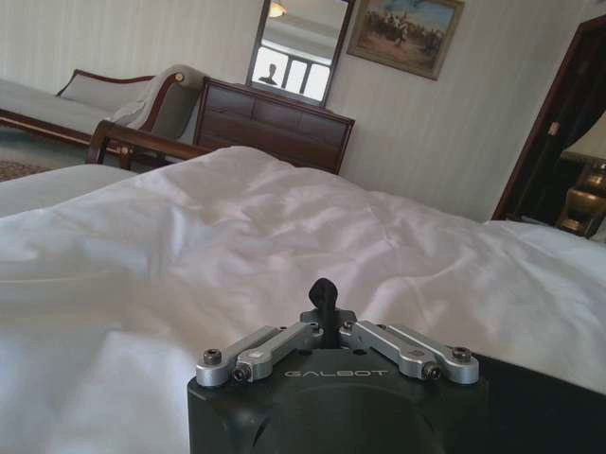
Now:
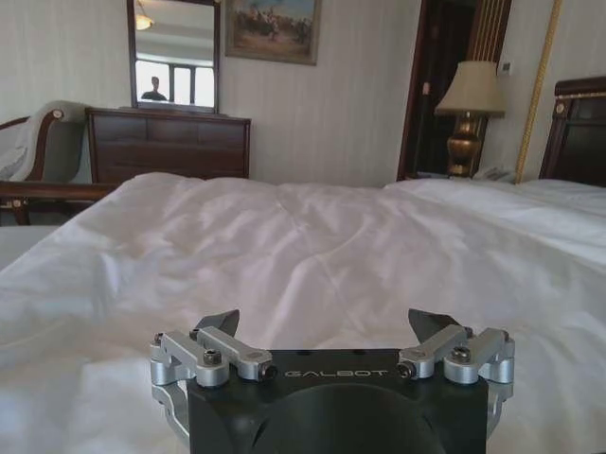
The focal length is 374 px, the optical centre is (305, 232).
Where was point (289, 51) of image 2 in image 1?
[411, 60]
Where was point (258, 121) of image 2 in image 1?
[362, 124]
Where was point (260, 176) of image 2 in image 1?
[351, 178]
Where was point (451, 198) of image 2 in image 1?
[567, 254]
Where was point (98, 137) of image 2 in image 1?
[208, 106]
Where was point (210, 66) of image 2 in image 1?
[327, 65]
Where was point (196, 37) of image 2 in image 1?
[321, 34]
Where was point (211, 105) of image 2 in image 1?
[319, 99]
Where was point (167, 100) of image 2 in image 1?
[278, 86]
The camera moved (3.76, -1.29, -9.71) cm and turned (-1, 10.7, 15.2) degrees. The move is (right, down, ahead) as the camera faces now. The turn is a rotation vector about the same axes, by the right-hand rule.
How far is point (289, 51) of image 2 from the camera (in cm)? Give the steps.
Same point in image 1: (411, 60)
Lens distortion: small
Without the rotation = (411, 60) rotated by (1, -10.7, -15.2) degrees = (292, 44)
Disparity in y = 44 - 51 = -7 px, too small to triangulate
Estimated depth: about 326.3 cm
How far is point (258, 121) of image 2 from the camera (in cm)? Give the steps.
Same point in image 1: (362, 124)
Lens distortion: small
Without the rotation = (362, 124) rotated by (1, -10.7, -15.2) degrees = (261, 115)
Disparity in y = 115 - 121 = -6 px, too small to triangulate
Estimated depth: about 337.6 cm
